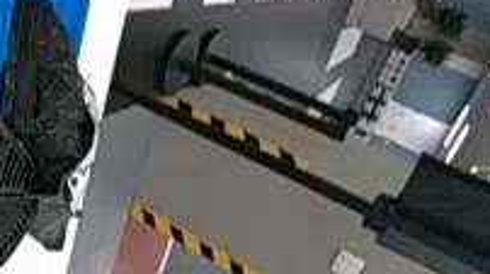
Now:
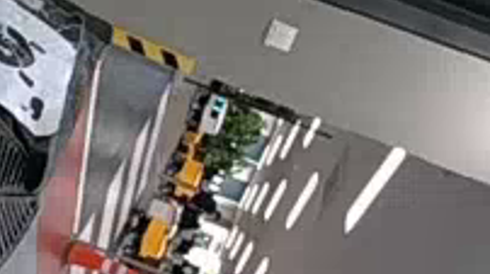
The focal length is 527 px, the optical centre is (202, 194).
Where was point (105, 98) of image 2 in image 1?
out of view
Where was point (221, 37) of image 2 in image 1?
[289, 256]
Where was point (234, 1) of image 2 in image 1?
[305, 226]
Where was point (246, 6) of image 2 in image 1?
[316, 232]
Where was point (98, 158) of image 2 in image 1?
out of view
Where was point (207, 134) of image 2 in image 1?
out of view
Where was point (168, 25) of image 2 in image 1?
[239, 237]
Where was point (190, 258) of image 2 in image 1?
out of view
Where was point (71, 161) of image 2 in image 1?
out of view
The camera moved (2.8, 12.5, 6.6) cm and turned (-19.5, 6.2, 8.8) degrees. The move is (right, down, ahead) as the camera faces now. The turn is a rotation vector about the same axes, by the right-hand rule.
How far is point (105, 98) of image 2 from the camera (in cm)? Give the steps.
In image 1: out of view, so can't triangulate
Depth by eye ≈ 455.0 cm
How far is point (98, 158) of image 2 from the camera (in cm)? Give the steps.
In image 1: out of view, so can't triangulate
Depth by eye ≈ 510.8 cm
